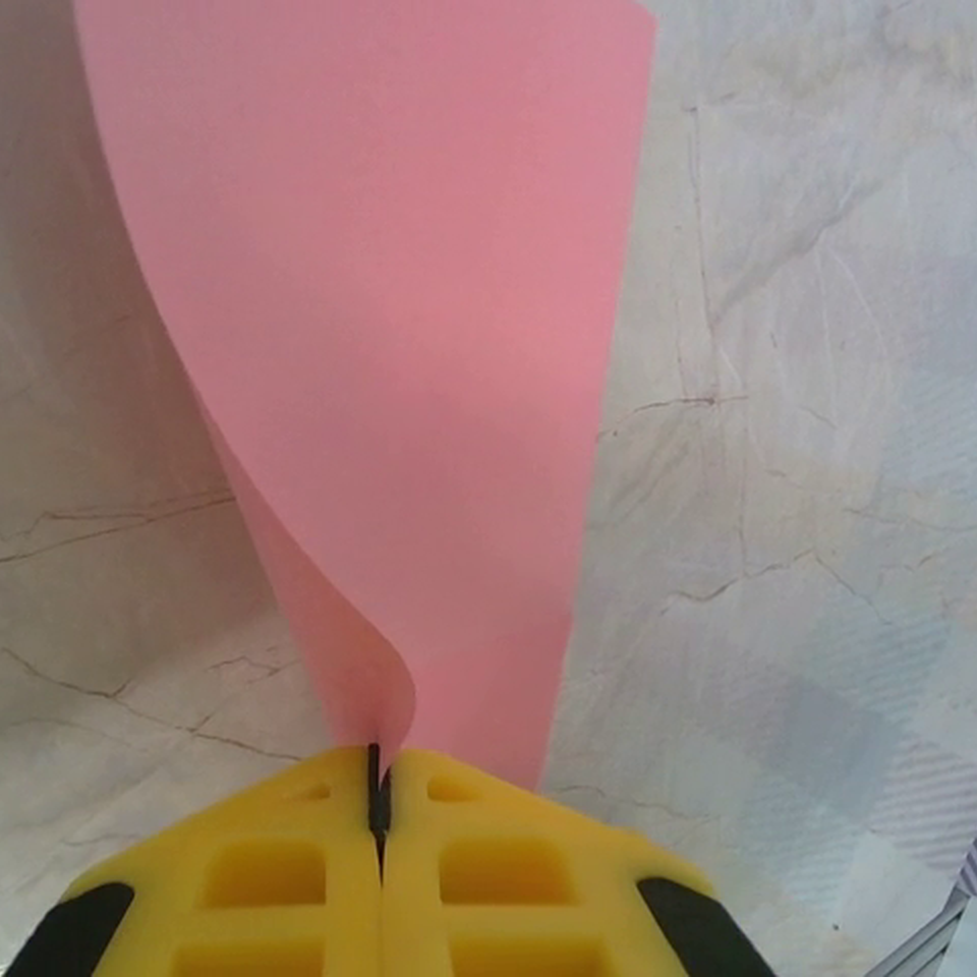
fingertips to the pink paper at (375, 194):
7.6 cm.
